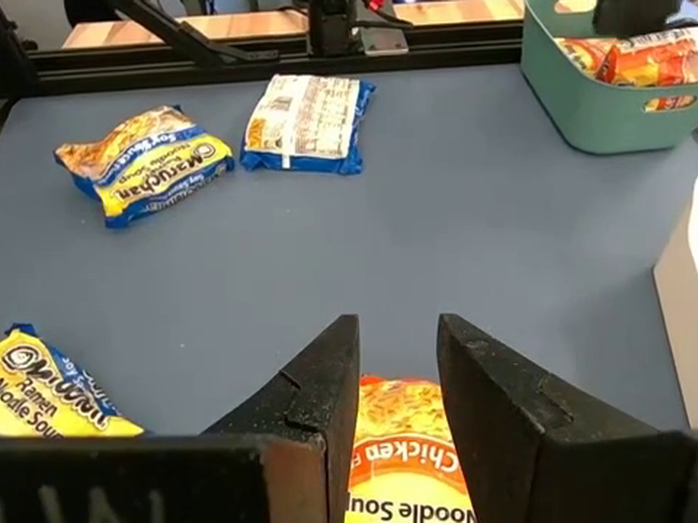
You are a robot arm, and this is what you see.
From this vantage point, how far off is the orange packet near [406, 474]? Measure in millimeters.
227 mm
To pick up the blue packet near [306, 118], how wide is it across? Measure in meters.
0.103 m
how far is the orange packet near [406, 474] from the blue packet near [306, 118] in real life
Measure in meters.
0.329 m
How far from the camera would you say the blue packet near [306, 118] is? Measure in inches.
17.5 in
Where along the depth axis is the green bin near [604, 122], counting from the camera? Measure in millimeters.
412 mm
